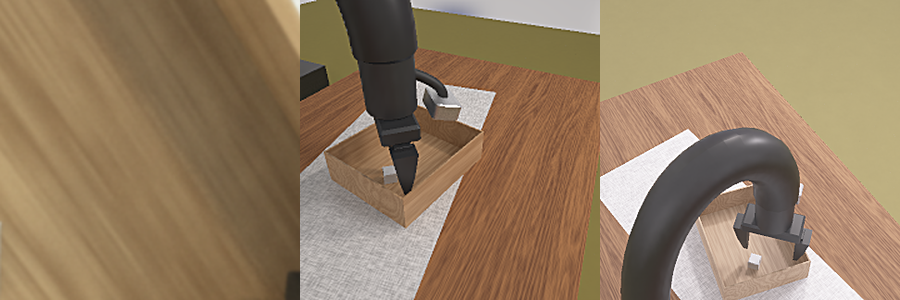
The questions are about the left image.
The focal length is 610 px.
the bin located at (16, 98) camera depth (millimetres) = 141
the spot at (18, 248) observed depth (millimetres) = 153
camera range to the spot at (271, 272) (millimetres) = 158
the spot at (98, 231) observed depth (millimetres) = 152
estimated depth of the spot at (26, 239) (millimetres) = 152
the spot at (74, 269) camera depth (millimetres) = 155
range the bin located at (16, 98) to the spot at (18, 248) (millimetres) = 39
